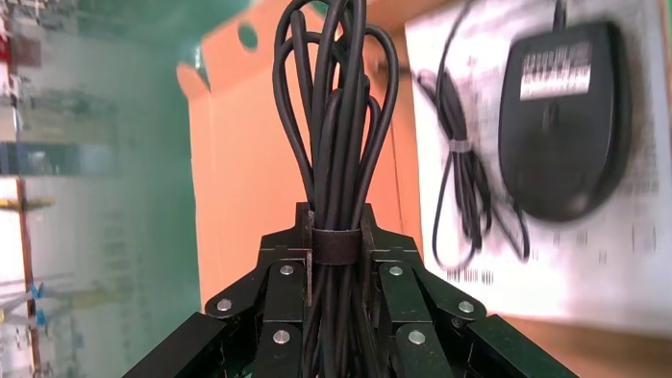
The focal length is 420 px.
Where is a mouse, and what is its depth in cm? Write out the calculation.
Location: (561, 118)
Endpoints: (565, 29), (565, 221)
Apparent span = 221 - 29 = 192 px
Actual span ≈ 10.3 cm
Depth = focal length * actual span / apparent span = 420 * 10.3 / 192 = 22.5 cm
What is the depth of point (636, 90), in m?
0.206
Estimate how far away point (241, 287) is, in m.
0.117
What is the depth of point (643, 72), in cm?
20.4
